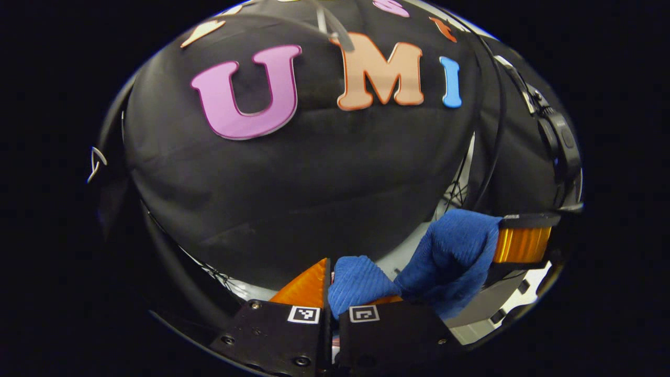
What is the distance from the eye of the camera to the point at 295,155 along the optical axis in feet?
1.393

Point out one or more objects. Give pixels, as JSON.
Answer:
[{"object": "blue sweater", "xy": [450, 256]}]

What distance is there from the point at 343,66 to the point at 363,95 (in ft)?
0.358

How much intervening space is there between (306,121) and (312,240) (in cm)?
45.5

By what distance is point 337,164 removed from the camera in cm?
47.5

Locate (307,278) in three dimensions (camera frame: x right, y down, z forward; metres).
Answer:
(-0.019, 0.072, 0.106)

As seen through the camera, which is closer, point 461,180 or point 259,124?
point 259,124

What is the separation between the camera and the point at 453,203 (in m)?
1.237

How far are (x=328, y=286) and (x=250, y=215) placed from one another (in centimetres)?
44.4

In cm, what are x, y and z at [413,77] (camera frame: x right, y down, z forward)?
(25.3, -41.3, 36.8)

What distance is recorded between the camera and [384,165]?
534 mm

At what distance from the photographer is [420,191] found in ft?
2.071

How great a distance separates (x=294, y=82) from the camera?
12.92 inches

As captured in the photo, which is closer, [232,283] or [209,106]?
[209,106]

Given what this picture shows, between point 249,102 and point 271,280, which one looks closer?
point 249,102

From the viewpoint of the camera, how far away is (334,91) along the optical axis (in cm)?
36.5

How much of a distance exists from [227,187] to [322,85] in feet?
1.319

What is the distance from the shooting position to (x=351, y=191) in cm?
53.8
